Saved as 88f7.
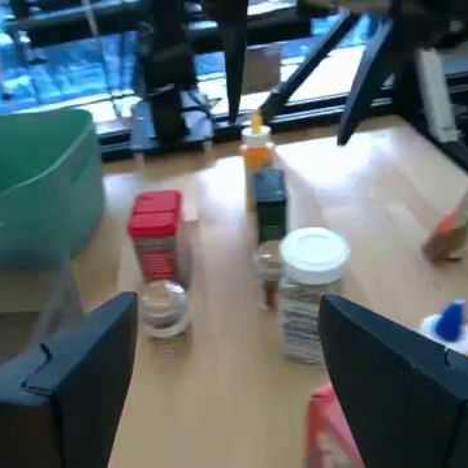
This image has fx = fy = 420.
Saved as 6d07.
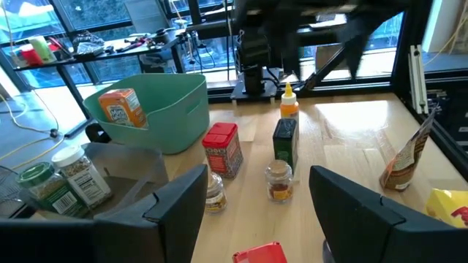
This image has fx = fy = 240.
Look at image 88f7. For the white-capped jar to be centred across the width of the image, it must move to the left.
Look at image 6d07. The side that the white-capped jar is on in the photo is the left.
